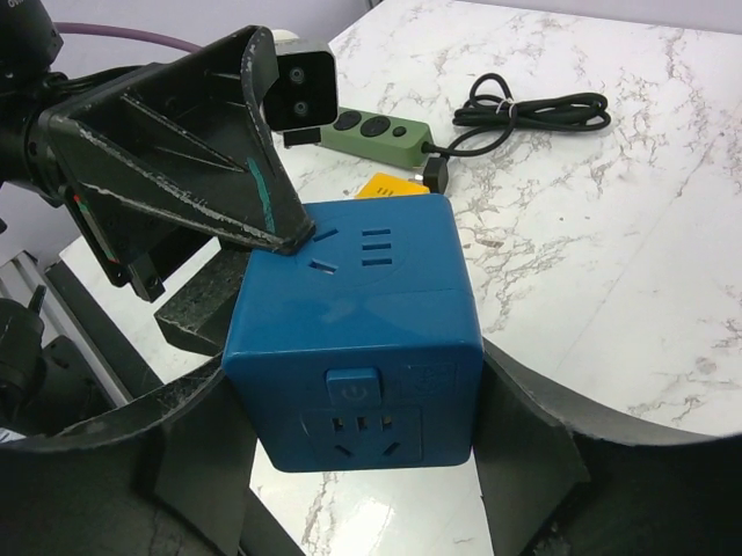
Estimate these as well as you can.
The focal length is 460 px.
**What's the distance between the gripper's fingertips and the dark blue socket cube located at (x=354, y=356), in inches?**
About 1.9 inches.

